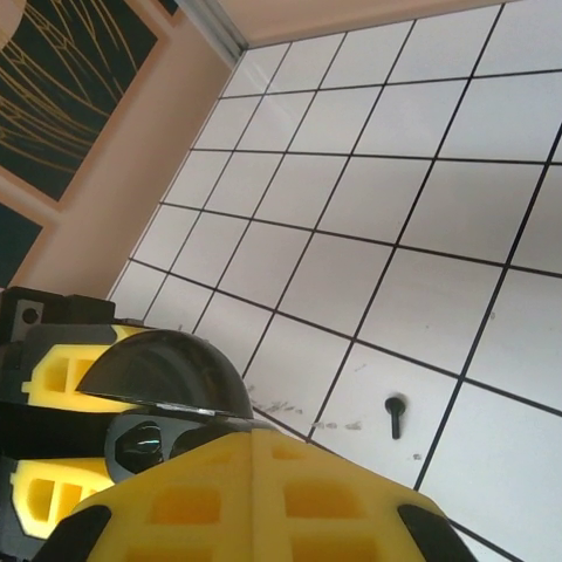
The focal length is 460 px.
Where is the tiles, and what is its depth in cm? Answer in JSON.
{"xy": [364, 393], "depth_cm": 40.1}
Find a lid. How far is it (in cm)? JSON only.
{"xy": [166, 369], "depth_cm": 9.8}
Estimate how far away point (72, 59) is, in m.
0.654
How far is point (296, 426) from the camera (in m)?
0.426
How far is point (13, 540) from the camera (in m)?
0.134
